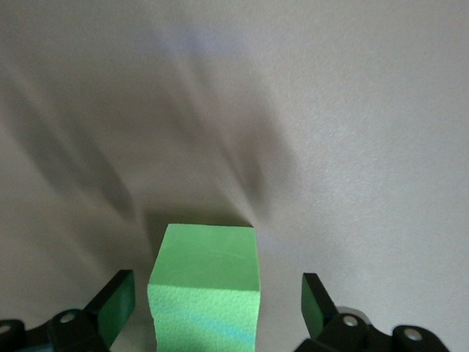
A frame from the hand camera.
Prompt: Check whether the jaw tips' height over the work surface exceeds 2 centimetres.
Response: Yes.

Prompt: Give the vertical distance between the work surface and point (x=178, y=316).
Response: 6.3 centimetres.

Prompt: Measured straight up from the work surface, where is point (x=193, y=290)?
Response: 6.3 centimetres.

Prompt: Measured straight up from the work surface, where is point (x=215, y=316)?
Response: 6.3 centimetres.

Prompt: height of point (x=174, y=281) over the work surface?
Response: 5.9 centimetres.

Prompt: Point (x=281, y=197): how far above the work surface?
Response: 0.0 centimetres.

